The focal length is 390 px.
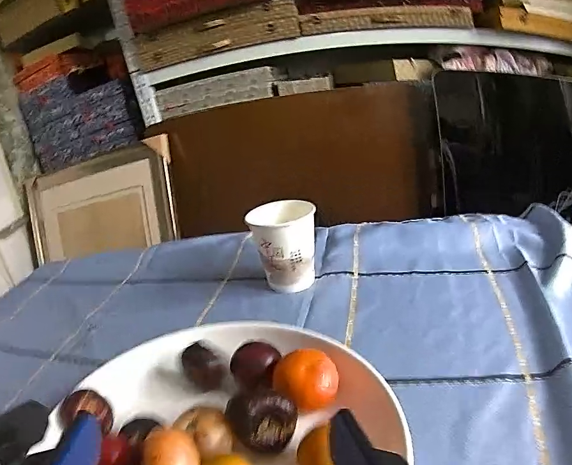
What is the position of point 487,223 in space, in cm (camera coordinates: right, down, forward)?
(27.4, -2.5, 48.6)

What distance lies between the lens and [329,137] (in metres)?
1.188

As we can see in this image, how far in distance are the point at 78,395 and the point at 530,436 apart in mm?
337

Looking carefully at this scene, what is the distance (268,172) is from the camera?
4.111ft

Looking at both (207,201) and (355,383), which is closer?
(355,383)

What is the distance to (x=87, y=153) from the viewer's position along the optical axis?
4.646ft

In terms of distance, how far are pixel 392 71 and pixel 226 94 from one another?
1.767 feet

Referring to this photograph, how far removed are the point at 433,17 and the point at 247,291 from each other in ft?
3.447

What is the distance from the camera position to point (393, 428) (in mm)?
209

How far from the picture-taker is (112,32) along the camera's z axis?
146.1 cm

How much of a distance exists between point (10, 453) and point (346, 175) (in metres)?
1.183

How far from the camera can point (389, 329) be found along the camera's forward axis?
34.4 centimetres

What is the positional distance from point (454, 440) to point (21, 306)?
580mm

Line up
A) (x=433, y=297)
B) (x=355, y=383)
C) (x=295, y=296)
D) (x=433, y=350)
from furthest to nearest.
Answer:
1. (x=295, y=296)
2. (x=433, y=297)
3. (x=433, y=350)
4. (x=355, y=383)

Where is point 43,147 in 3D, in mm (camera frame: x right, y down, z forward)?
(-1004, -413, 1433)

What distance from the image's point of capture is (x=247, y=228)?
1312 millimetres

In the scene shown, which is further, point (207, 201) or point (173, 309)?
point (207, 201)

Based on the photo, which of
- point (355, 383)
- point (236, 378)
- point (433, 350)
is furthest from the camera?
point (433, 350)

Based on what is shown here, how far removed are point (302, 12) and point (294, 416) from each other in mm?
1180

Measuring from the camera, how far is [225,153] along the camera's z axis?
125.9 cm

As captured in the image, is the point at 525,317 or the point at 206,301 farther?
the point at 206,301

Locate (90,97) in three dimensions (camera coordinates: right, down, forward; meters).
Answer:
(-0.716, -0.560, 1.335)

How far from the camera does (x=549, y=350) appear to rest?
0.896 feet
